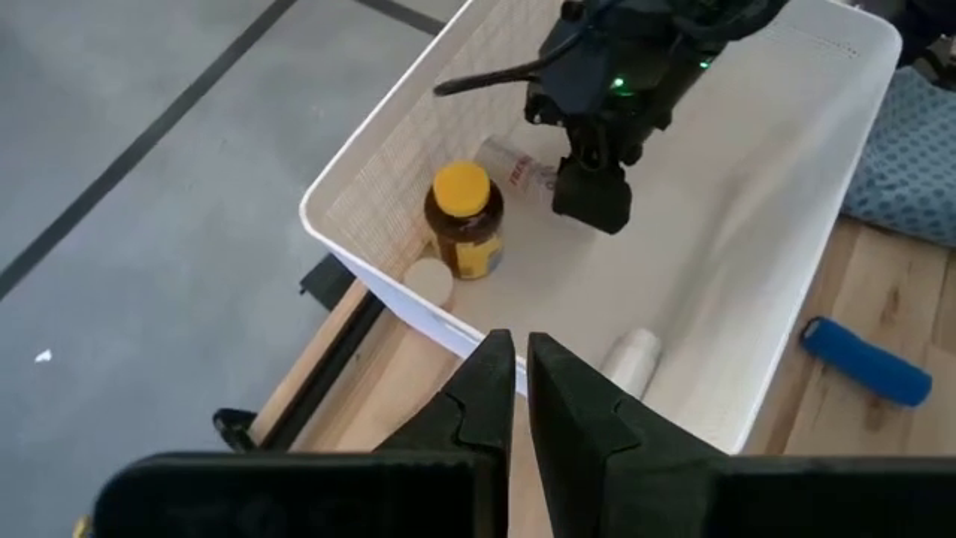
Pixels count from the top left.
Width-wise, the yellow cap comes in at 5 cm.
